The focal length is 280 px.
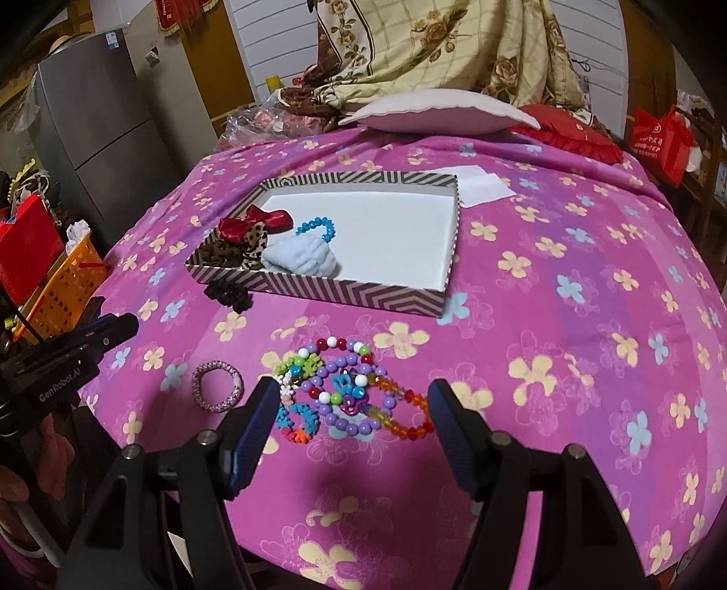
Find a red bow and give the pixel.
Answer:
(255,223)

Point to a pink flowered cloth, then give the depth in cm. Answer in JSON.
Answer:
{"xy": [568, 327], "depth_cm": 20.4}

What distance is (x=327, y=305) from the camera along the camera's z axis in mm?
277

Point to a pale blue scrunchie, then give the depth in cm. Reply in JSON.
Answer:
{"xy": [302, 261], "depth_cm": 26.5}

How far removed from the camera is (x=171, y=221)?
1.798 ft

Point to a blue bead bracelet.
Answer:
(316,224)

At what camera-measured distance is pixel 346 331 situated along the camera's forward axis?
0.253 m

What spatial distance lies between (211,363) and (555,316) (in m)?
0.342

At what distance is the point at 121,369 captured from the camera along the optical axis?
0.918ft

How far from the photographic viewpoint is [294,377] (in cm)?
21.7

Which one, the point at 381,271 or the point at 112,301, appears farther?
the point at 112,301

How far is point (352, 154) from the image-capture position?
20.41 inches

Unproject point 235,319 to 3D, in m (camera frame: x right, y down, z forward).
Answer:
(-0.129, 0.010, 0.291)

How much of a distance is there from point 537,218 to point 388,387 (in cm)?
31.6

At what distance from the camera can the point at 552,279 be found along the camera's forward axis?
0.793 ft

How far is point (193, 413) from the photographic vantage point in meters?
0.224

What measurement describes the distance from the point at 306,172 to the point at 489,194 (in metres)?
0.335

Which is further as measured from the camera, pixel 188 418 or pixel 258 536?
pixel 188 418

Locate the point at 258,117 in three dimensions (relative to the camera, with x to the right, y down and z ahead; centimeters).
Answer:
(-36.7, -77.1, 86.9)

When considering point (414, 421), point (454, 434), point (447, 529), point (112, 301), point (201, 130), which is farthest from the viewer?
point (201, 130)

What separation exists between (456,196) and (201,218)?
0.450 meters
